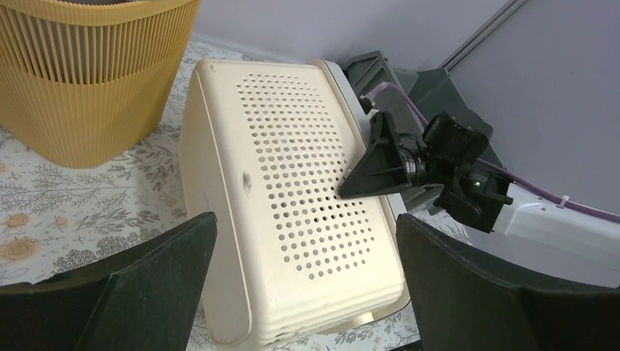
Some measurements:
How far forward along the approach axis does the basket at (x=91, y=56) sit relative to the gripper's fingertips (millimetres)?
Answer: 202 millimetres along the approach axis.
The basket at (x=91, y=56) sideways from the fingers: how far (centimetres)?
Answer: 21.1 centimetres to the left, more or less.
